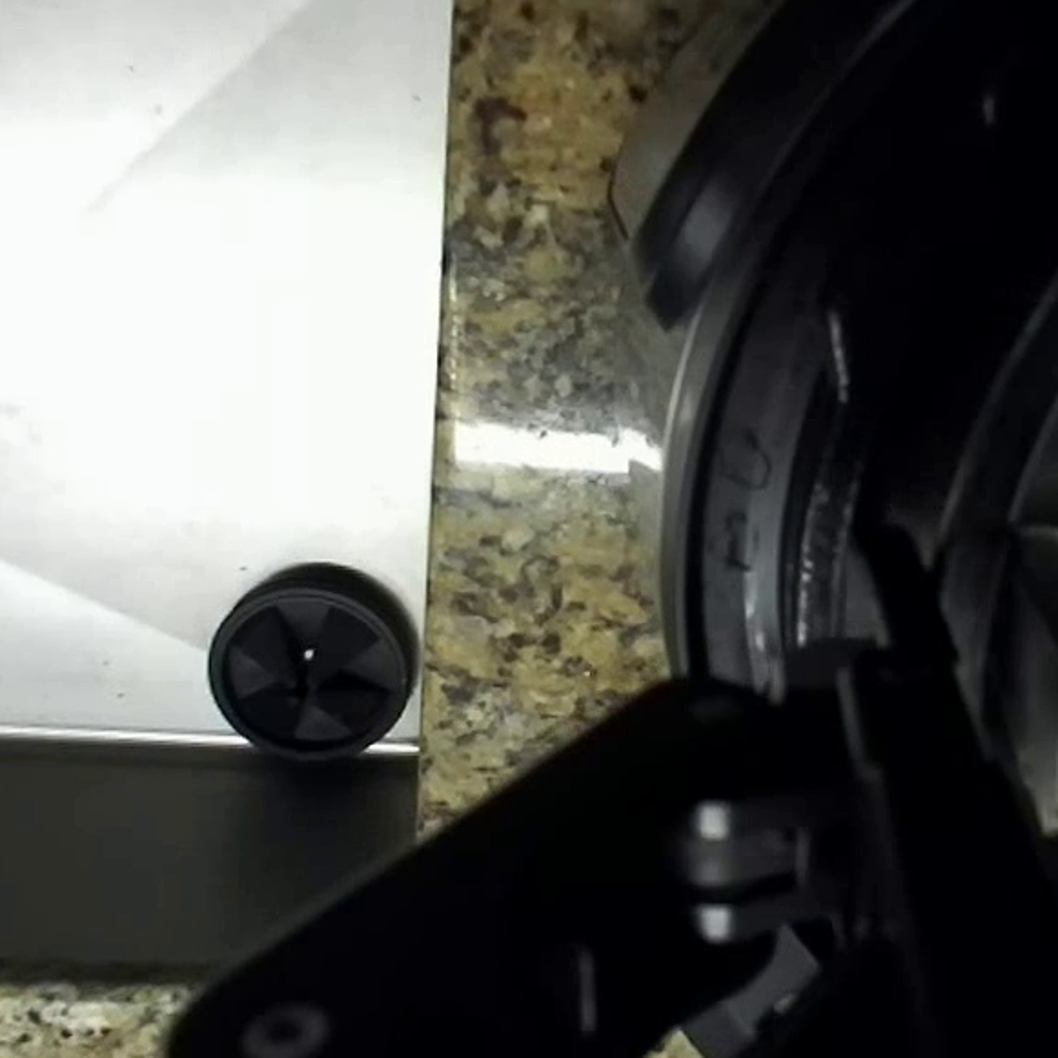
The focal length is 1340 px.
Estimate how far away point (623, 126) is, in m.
0.37
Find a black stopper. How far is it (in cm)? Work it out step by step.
Location: (314, 660)
Opposite edges: (312, 565), (312, 758)
Size in the image = 758 - 565 = 193 px
Actual size ≈ 8.3 cm
Depth = focal length × actual size / size in the image = 1340 × 8.3 / 193 = 57.6 cm
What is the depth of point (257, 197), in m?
0.52
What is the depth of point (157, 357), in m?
0.54
